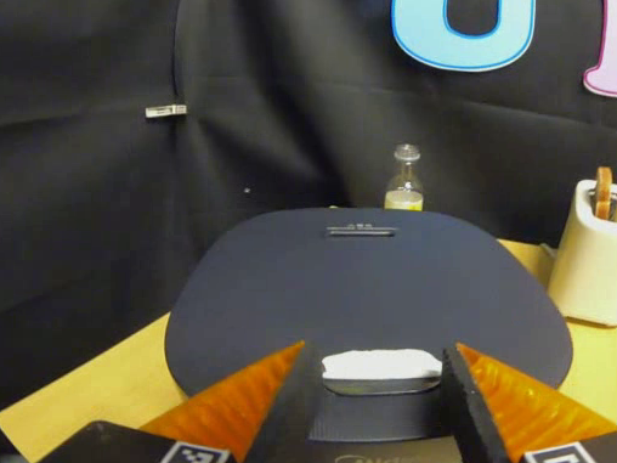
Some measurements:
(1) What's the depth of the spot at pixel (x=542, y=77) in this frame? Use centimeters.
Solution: Roughly 58.2 cm.
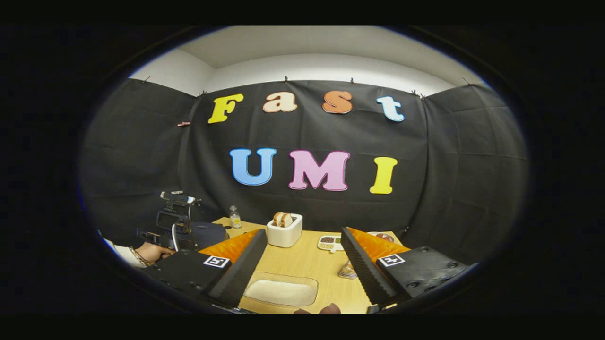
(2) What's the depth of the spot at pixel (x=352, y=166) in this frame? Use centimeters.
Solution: Roughly 81.5 cm.
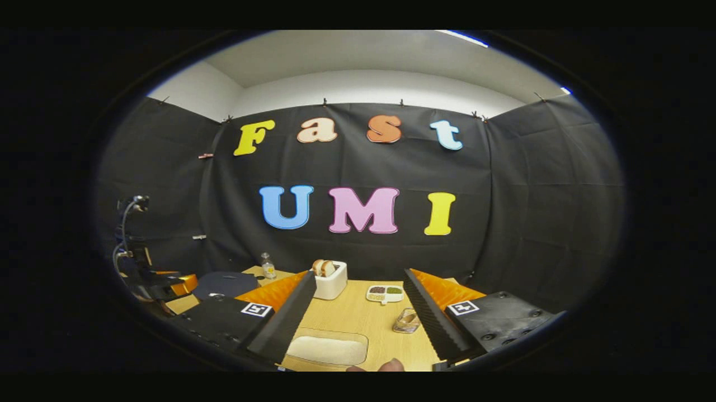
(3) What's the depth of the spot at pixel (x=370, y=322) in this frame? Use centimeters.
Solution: Roughly 50.0 cm.
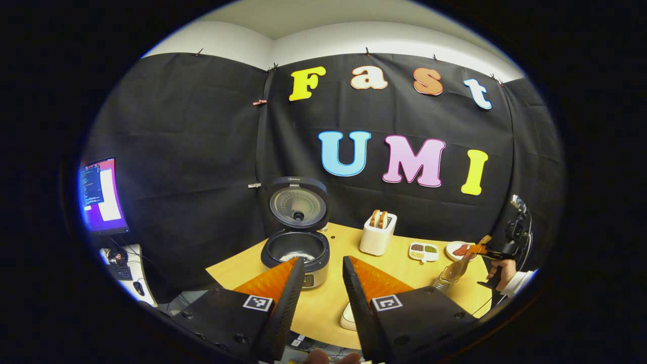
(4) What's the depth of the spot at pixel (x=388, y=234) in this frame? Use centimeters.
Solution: Roughly 65.5 cm.
